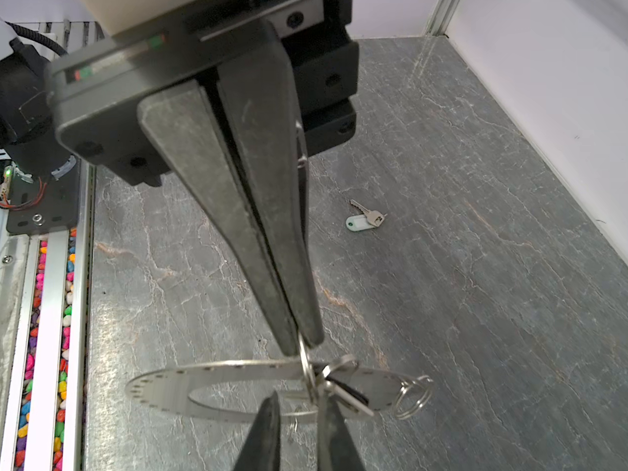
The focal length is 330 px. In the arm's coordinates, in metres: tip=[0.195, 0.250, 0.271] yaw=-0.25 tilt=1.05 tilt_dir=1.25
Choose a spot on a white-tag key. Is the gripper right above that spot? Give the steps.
White-tag key: pixel (363, 220)
Where the gripper would land: (257, 446)
Offset right in the image ~ 0.130 m
Offset up in the image ~ 0.248 m
Image right, in the arm's axes = (cos(yaw), sin(yaw)) = (cos(-0.25), sin(-0.25)) = (0.969, -0.247)
Image up, in the arm's axes = (-sin(yaw), cos(yaw)) = (0.247, 0.969)
Move = offset right * image right + offset up * image up = 0.130 * (0.969, -0.247) + 0.248 * (0.247, 0.969) = (0.187, 0.208) m
Target = tip + move = (0.195, 0.250) + (0.187, 0.208) = (0.382, 0.458) m
Length of the move = sqrt(0.187**2 + 0.208**2) = 0.280 m
Lined up (within 0.02 m)? 0.280 >= 0.02, so no
